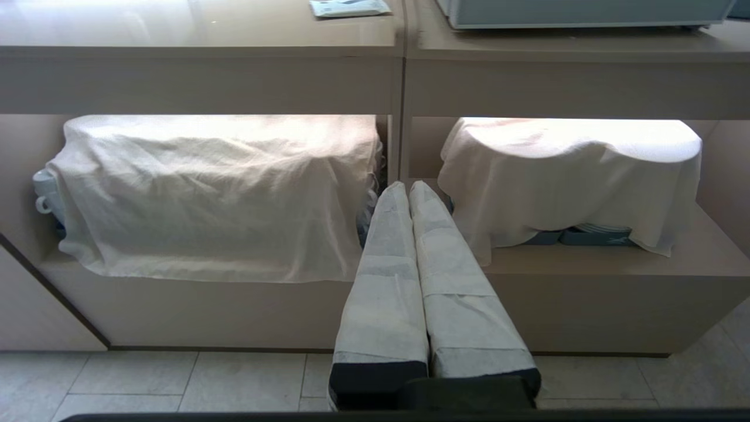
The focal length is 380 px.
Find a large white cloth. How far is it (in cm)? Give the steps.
Location: (212, 198)
Opposite edges: (62, 198), (365, 198)
Apparent size = 365 - 62 = 303 px
Actual size ≈ 67.6 cm
Depth = focal length * actual size / apparent size = 380 * 67.6 / 303 = 84.8 cm
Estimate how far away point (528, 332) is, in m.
1.034
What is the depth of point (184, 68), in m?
0.532
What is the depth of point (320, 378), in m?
1.095
